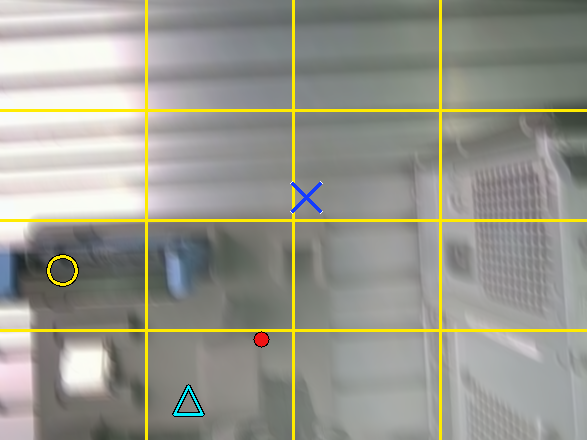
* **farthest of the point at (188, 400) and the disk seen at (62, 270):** The point at (188, 400).
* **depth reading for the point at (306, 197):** 37.0 cm.
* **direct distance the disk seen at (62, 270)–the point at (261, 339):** 18.5 cm.
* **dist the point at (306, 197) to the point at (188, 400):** 17.2 cm.
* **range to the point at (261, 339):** 36.1 cm.
